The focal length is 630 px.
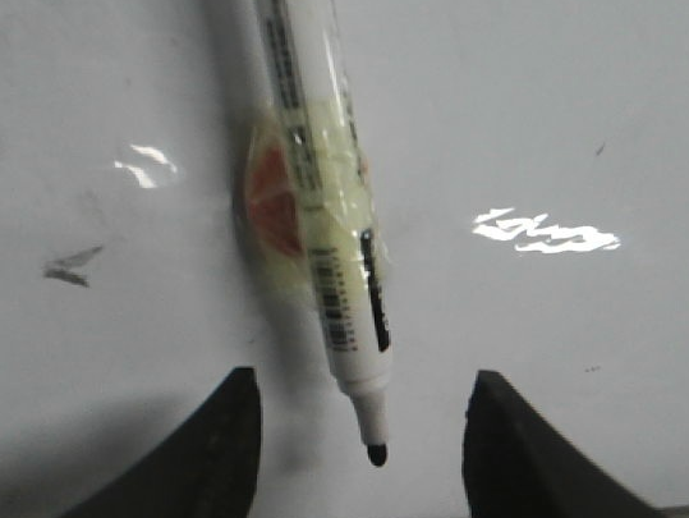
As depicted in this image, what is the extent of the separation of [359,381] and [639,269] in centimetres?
9.7

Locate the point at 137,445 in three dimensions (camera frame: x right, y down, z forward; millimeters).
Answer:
(-44, 40, 140)

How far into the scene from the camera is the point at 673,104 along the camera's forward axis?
174mm

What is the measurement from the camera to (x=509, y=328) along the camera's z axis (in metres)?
0.170

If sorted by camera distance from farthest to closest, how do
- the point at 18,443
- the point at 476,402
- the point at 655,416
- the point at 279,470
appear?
the point at 655,416 → the point at 279,470 → the point at 18,443 → the point at 476,402

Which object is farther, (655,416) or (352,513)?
(655,416)

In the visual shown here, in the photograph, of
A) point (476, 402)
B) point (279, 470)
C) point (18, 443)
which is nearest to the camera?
point (476, 402)

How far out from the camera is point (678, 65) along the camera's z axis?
0.172 meters

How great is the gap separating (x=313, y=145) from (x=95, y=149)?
0.042 m

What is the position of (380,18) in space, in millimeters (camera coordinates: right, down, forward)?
(8, -54, 139)

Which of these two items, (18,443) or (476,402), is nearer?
(476,402)

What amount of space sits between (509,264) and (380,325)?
0.155 feet

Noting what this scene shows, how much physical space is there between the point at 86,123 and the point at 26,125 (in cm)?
1.0

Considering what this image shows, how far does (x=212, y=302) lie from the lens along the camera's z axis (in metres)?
0.138

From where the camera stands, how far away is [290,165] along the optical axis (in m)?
0.127

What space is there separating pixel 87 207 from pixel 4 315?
0.025m

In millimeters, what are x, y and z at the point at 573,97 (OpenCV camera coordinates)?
(60, -42, 161)

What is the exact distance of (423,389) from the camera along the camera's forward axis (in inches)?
6.44

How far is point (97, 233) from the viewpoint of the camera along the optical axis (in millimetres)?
126

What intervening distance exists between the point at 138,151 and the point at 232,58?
27 mm

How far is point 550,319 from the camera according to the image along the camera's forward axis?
174mm

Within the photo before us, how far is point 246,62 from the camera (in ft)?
0.429

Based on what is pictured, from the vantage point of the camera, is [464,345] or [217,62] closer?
[217,62]
